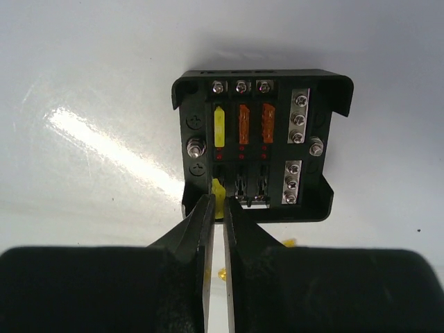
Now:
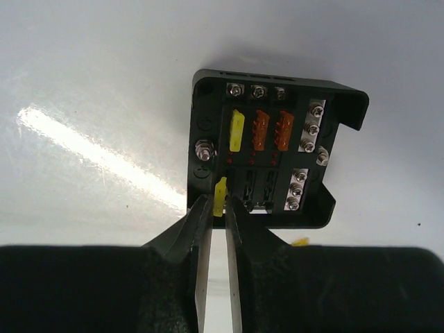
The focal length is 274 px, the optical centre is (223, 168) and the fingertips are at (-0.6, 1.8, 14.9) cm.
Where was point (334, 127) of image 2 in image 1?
[327, 116]
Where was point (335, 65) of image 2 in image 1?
[325, 56]
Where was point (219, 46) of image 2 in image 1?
[195, 44]
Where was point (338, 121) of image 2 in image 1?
[331, 109]
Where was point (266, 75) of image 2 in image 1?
[248, 70]
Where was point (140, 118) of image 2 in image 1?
[120, 114]
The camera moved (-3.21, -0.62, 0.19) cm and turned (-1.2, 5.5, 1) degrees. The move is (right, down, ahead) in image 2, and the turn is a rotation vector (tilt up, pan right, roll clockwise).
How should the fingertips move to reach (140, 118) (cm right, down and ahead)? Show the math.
Match in image 1: (120, 114)
Lens distortion: small
Corrected for the turn = (120, 114) rotated by (1.2, -5.5, -1) degrees = (87, 108)
Shift in x = 87 - 140 = -53 px
Pixels from centre = 87 - 223 = -136 px
Depth = (focal length * move right - pixels from centre * move ahead) / shift = (274 * (-3.21) - (-136) * 0.19) / (-53) = (-879.54 - (-25.84)) / (-53) = -853.7 / (-53) = 16.1 cm
Right of the camera = (x - centre x) * depth / focal length = (140 - 223) * 16.1 / 274 = -4.9 cm
Down from the camera = (y - centre y) * depth / focal length = (118 - 168) * 16.1 / 274 = -2.9 cm
Offset = (right, down, depth) - fingertips = (-4.9, -2.9, 16.1) - (-0.6, 1.8, 14.9) = (-4.3, -4.7, 1.2) cm
Between the fingers? no
